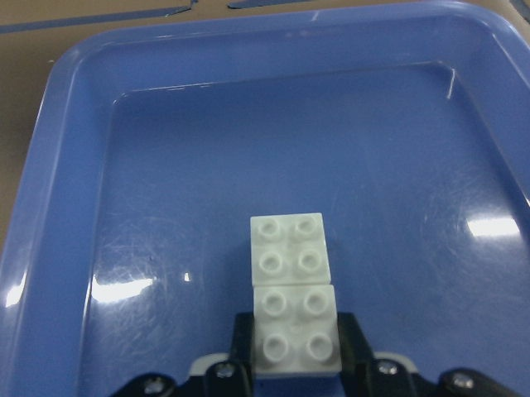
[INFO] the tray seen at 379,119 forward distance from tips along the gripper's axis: 8 cm
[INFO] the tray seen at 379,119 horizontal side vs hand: Right
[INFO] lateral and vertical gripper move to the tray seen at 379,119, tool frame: 5 cm to the right, 10 cm up
